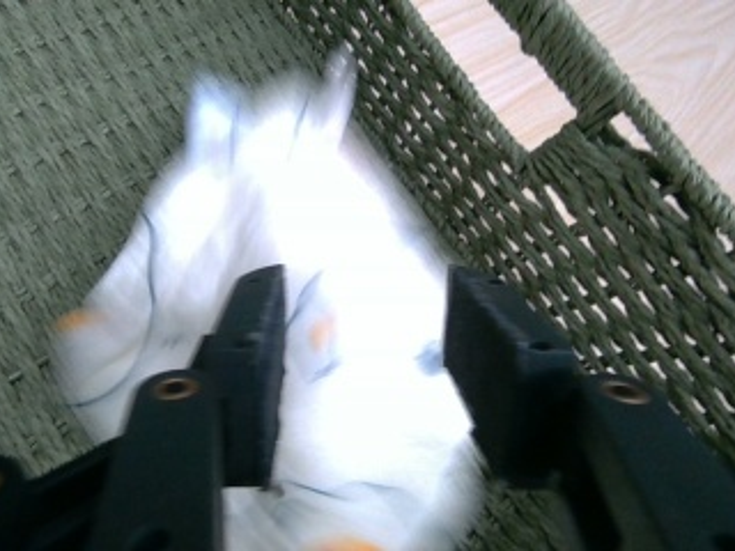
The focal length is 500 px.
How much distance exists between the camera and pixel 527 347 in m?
0.08

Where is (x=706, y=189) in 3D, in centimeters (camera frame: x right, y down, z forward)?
(9.5, -2.4, 14.9)

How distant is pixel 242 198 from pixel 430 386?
0.362 ft

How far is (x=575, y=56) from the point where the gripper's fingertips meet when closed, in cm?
10.5

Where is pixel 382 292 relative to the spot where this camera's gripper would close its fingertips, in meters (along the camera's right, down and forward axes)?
(0.006, 0.000, 0.102)

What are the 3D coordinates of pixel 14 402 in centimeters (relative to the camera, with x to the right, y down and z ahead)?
(-12.8, 4.6, 17.0)

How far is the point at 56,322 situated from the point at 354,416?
121 millimetres

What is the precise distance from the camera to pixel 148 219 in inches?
7.71

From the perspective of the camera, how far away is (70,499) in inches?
2.26

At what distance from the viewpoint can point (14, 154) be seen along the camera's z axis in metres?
0.19

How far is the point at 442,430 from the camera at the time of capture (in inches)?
8.16

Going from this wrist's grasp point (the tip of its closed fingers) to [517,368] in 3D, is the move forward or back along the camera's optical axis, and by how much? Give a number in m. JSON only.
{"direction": "back", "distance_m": 0.039}

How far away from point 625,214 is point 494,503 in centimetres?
13.3

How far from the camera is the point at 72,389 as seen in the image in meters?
0.18

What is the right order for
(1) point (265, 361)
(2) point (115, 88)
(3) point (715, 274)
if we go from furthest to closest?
(2) point (115, 88), (3) point (715, 274), (1) point (265, 361)

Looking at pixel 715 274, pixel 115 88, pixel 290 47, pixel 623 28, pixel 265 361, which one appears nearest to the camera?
pixel 265 361

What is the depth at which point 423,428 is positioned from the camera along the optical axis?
20.5 cm

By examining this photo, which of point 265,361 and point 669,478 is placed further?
point 265,361

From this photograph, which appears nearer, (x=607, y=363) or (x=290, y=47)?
(x=607, y=363)

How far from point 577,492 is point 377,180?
0.644ft

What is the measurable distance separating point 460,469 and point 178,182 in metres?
0.17

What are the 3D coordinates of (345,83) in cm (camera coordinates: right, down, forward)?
(-1.1, -9.5, 24.6)

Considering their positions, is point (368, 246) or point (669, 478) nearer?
point (669, 478)

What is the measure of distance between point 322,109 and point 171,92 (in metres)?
0.07

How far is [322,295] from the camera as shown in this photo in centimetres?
20.4

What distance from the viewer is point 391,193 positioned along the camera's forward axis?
0.25 m

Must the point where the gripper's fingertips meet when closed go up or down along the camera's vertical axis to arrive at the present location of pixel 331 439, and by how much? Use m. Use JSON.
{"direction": "down", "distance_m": 0.055}
